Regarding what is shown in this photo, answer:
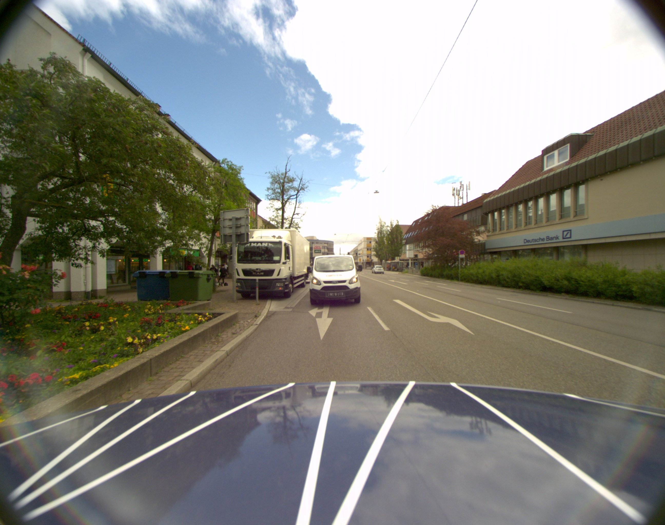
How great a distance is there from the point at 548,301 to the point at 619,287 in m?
2.14

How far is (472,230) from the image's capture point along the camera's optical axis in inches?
911

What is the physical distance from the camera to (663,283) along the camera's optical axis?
7.50 meters

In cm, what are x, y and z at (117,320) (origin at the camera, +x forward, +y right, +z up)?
(591, -547, -141)

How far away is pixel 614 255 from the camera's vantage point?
14452 mm

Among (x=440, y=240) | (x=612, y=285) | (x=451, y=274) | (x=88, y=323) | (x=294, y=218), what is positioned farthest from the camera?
(x=294, y=218)

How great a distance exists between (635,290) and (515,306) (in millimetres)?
3676

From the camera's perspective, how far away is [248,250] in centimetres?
1088

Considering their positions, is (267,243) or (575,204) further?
(575,204)

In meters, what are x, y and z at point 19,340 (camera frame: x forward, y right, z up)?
(4.44, -5.99, -1.42)

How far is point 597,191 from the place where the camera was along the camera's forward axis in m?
14.6

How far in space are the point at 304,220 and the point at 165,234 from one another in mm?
27059

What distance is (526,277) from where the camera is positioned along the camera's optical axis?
41.5 ft

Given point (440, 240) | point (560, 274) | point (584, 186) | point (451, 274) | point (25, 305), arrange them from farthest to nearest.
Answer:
1. point (440, 240)
2. point (451, 274)
3. point (584, 186)
4. point (560, 274)
5. point (25, 305)

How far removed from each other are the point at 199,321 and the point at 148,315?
5.98ft

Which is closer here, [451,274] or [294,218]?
[451,274]

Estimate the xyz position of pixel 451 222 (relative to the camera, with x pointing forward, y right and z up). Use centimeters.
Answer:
(2509, 1267, 456)

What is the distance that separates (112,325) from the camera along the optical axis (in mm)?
5218

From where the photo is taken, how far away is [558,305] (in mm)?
9283

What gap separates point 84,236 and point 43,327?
247 cm

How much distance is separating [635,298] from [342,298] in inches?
398

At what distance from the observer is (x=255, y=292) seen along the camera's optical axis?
8978mm

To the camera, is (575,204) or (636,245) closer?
(636,245)
